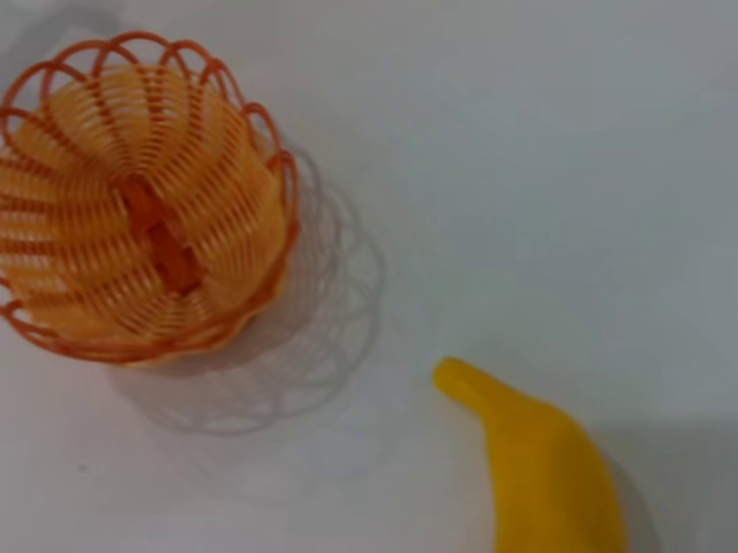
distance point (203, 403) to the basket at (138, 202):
0.107 metres.
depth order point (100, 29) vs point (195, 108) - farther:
Point (100, 29).
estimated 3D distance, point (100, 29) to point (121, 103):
0.109 metres.
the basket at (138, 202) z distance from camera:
0.318 metres.
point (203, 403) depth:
0.263 metres.
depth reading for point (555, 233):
0.274 metres.
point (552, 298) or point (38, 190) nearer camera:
Point (552, 298).
